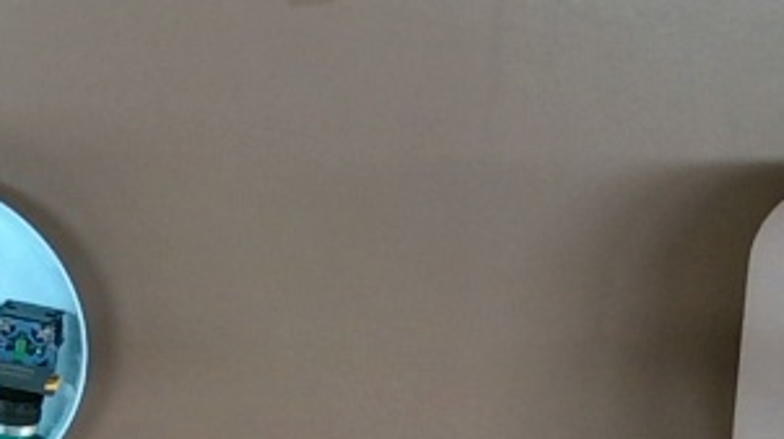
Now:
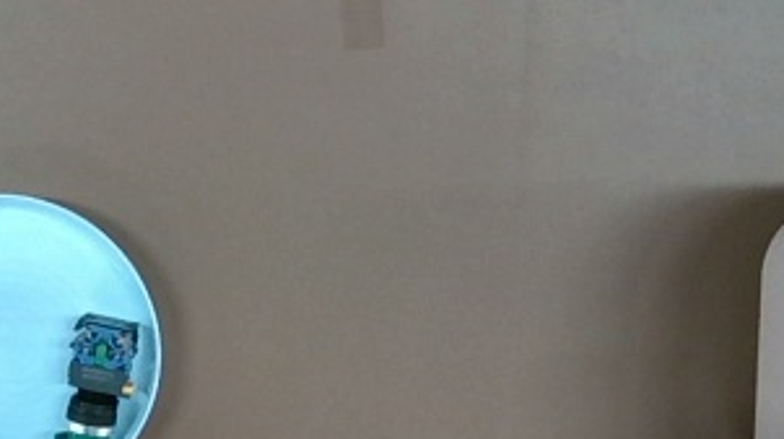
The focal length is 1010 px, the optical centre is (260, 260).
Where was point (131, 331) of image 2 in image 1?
[53, 321]
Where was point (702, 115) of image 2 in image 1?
[690, 82]
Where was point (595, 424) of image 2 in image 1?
[561, 417]
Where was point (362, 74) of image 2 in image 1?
[308, 33]
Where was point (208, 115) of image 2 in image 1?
[135, 80]
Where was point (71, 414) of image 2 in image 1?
out of view
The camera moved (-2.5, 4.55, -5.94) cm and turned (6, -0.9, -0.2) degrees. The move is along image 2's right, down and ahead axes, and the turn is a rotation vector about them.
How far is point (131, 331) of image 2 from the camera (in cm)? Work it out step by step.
In image 1: (53, 321)
Lens distortion: small
Without the rotation = (53, 321) rotated by (-6, 0.9, 0.2) degrees = (67, 427)
Shift in y = 427 - 331 = 96 px
Pixels from centre = 427 - 260 = 167 px
Depth = (focal length · move down - pixels from centre · move ahead) / shift = (1010 · 4.55 - 167 · (-5.94)) / 96 = (4595.5 - (-991.98)) / 96 = 5587.48 / 96 = 58.2 cm
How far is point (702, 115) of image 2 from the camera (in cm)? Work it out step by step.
In image 1: (690, 82)
Lens distortion: small
Without the rotation = (690, 82) rotated by (-6, 0.9, 0.2) degrees = (704, 190)
Shift in y = 190 - 115 = 75 px
Pixels from centre = 190 - 260 = -70 px
Depth = (focal length · move down - pixels from centre · move ahead) / shift = (1010 · 4.55 - (-70) · (-5.94)) / 75 = (4595.5 - 415.8) / 75 = 4179.7 / 75 = 55.7 cm
